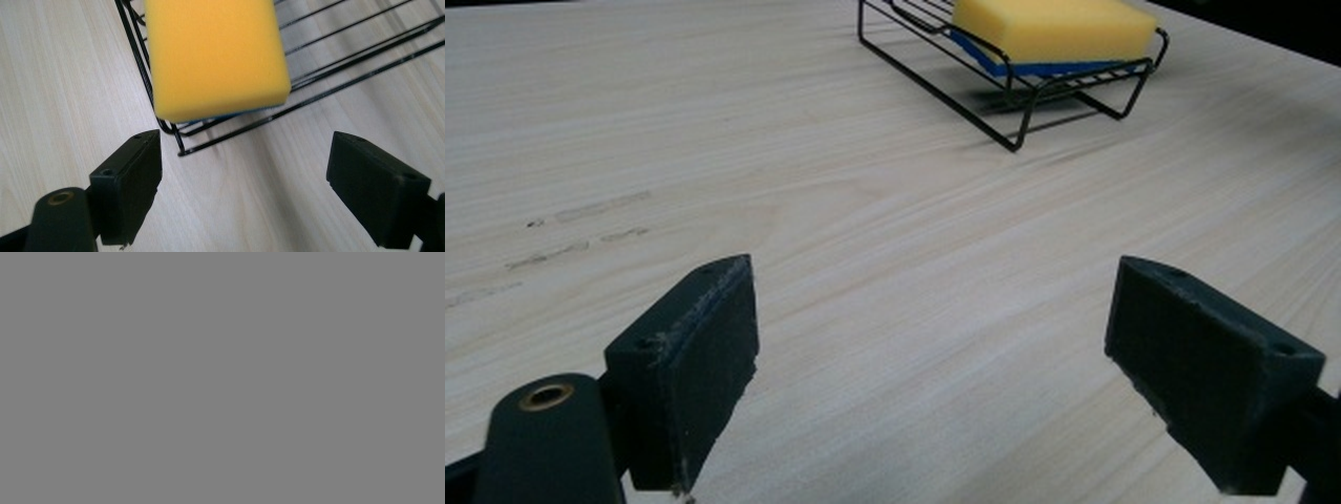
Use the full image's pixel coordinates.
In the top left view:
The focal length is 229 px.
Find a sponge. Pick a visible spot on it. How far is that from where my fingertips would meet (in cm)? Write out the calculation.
Where the fingertips would meet: at (240, 139), depth ≈ 11.2 cm
Sponge: at (214, 55), depth ≈ 10.7 cm
Ahead = object depth - fingertip depth = 10.7 - 11.2 = -0.5 cm
Right of the fingertips ≈ -1.2 cm
Down from the fingertips ≈ -4.0 cm
Distance = √(ahead² + right² + down²) = √((-0.5)² + (-1.2)² + (-4.0)²) = 4.2 cm
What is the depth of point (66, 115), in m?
0.201
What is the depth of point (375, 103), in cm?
16.5
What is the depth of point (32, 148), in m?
0.201
